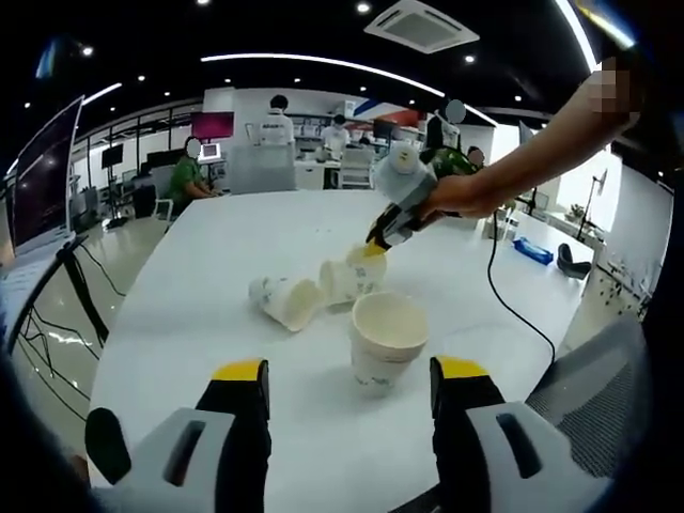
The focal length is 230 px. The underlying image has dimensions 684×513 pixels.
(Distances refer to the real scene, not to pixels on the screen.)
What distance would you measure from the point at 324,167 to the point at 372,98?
3.685 metres

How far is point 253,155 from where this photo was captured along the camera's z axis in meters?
1.432

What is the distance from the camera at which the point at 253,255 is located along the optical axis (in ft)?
1.578

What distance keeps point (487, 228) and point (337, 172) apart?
260.7cm

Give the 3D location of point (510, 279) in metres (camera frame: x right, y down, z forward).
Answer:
(0.421, 0.057, 0.476)

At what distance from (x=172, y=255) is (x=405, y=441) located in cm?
59.7

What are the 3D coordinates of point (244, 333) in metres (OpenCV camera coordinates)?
(-0.145, 0.107, 0.281)

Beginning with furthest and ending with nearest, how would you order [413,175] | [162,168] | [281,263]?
[162,168] > [281,263] > [413,175]

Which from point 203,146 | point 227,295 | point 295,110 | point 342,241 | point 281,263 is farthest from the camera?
point 295,110

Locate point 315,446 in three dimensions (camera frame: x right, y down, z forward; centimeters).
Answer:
(-3.1, 18.2, 16.0)

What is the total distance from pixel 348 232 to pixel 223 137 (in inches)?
103.22

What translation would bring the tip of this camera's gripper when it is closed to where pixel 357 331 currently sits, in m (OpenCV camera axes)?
(0.011, 0.011, 0.055)

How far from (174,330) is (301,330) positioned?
202mm

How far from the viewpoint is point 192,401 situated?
17.1 cm

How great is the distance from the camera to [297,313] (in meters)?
0.298

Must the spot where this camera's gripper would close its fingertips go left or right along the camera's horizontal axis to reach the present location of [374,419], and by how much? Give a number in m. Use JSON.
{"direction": "right", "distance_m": 0.031}

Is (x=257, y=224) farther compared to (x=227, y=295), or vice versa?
(x=257, y=224)

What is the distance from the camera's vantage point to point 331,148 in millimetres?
3719

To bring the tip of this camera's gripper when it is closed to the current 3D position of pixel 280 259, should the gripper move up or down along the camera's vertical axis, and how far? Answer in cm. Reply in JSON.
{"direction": "up", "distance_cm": 4.7}

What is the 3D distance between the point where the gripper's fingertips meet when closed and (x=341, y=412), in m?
0.135

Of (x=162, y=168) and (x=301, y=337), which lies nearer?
(x=301, y=337)

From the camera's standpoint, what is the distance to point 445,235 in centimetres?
71.8

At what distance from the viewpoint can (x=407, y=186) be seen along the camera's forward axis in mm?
271

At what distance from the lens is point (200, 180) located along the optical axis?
1.778m

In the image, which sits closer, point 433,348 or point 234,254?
point 433,348

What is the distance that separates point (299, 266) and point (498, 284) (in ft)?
1.504

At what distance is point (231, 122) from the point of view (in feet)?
7.240
